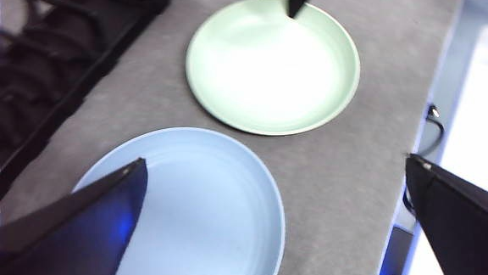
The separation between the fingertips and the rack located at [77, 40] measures 0.402 meters.
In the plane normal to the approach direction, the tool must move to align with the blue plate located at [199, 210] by 0.075 meters left and 0.166 meters down.
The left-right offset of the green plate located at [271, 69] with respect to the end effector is 0.008 meters left.
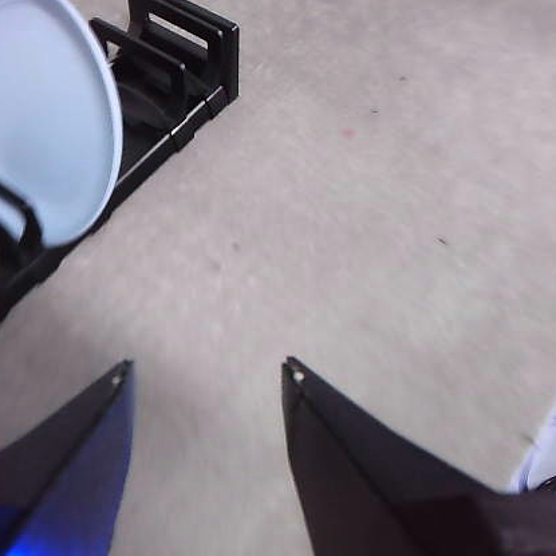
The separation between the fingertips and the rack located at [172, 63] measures 0.407 meters.
